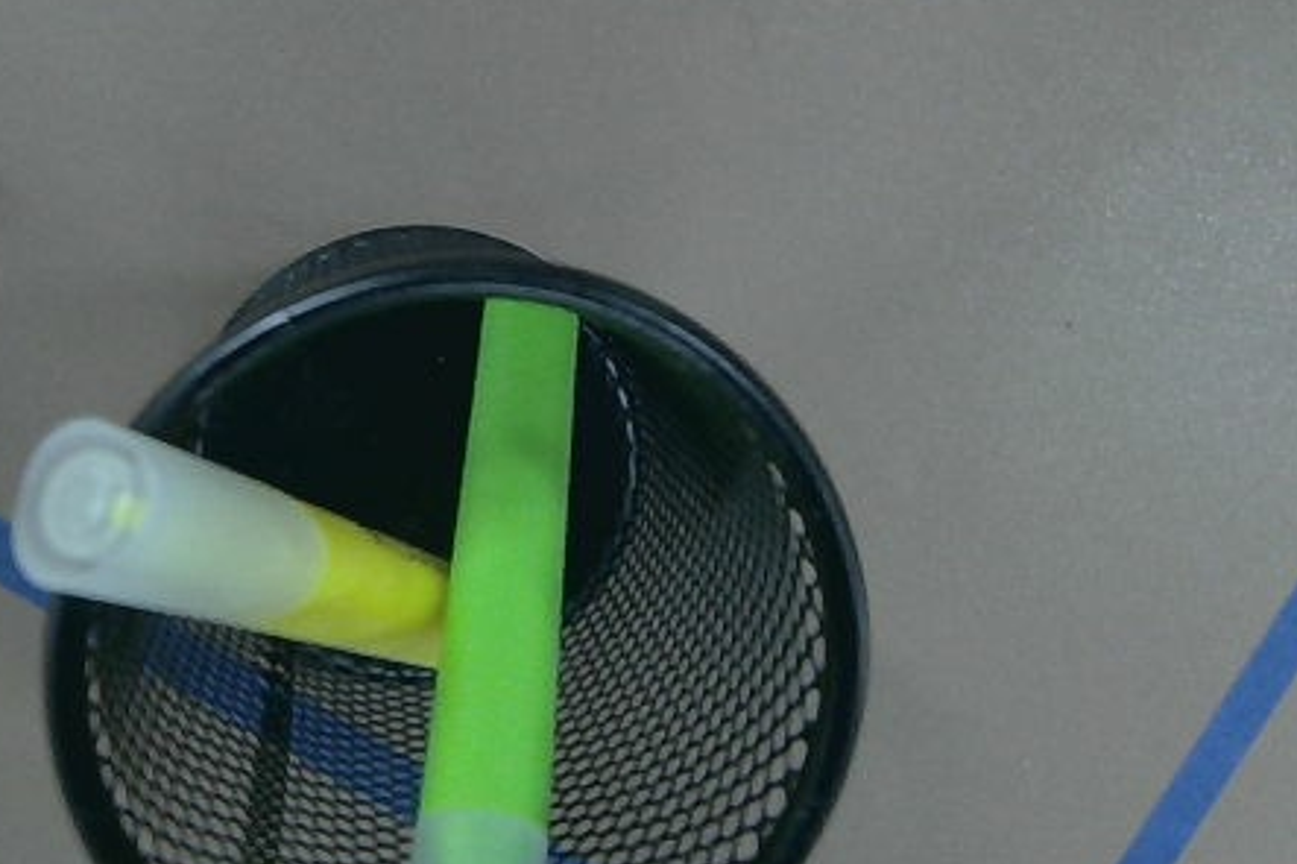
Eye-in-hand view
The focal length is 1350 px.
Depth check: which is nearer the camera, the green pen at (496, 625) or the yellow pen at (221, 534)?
The yellow pen
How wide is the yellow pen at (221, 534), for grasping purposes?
15 millimeters
